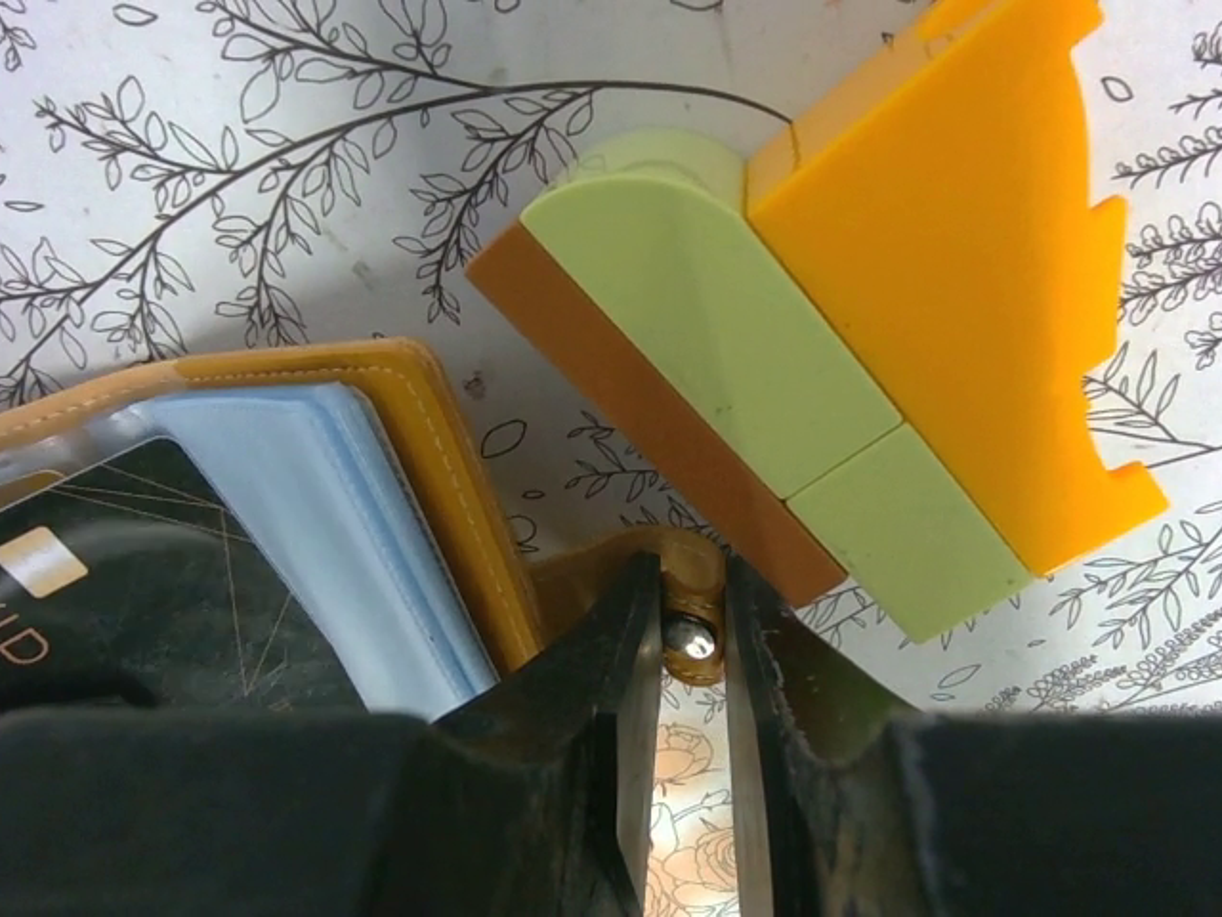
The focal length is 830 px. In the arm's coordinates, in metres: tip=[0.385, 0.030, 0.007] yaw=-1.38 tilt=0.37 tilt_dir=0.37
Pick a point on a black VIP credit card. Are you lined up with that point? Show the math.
Black VIP credit card: at (107, 593)
Spot straight below the gripper: (692, 569)
Offset right in the picture ≈ -0.100 m
Offset up in the picture ≈ 0.002 m
Picture right, in the arm's axes = (cos(yaw), sin(yaw)) = (cos(-1.38), sin(-1.38)) = (0.190, -0.982)
Picture up, in the arm's axes = (-sin(yaw), cos(yaw)) = (0.982, 0.190)
Move = offset right * picture right + offset up * picture up = -0.100 * (0.190, -0.982) + 0.002 * (0.982, 0.190) = (-0.017, 0.099) m
Target = tip + move = (0.385, 0.030) + (-0.017, 0.099) = (0.368, 0.129) m
Length of the move = sqrt((-0.017)^2 + 0.099^2) = 0.100 m
Lined up (within 0.02 m)? 0.100 >= 0.02, so no
